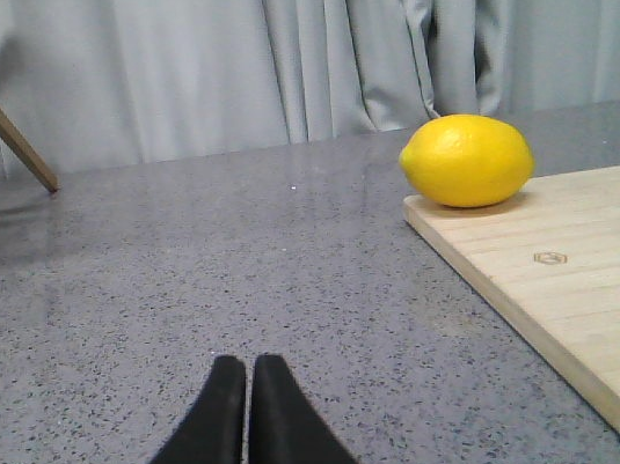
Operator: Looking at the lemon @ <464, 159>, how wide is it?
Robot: I'd estimate 62 millimetres.
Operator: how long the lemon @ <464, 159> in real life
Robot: Roughly 87 millimetres at its longest.
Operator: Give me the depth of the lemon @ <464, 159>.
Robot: About 371 millimetres from the camera.
